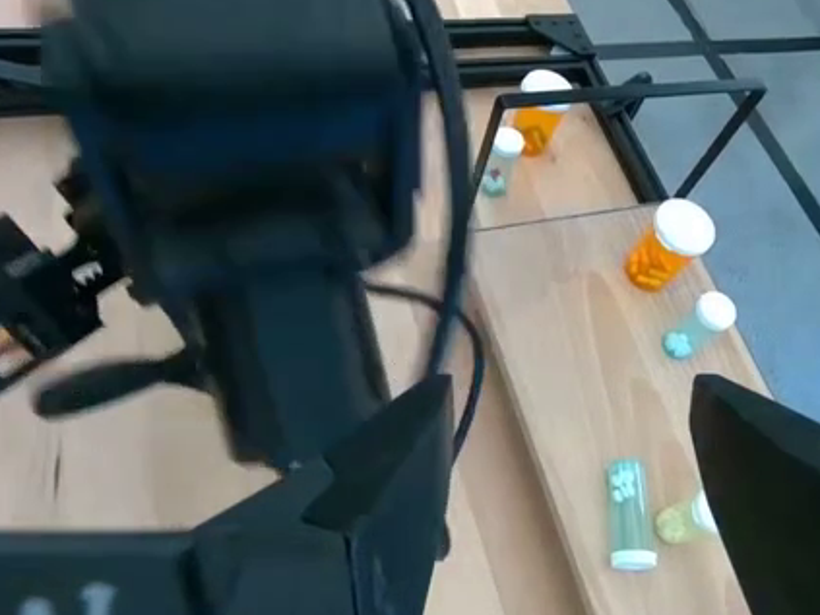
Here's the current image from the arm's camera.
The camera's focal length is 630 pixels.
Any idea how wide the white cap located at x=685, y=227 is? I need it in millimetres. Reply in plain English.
To fit around the white cap located at x=685, y=227, the fingers should spread 46 mm.
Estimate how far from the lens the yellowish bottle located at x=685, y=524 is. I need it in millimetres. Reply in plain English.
The yellowish bottle located at x=685, y=524 lies at roughly 405 mm from the camera.
